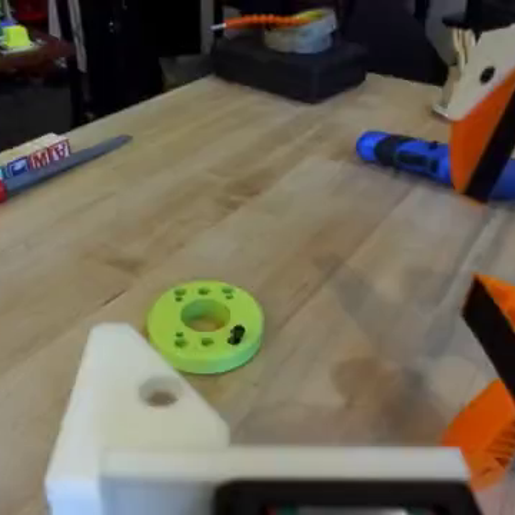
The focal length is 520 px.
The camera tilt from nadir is 54 deg.
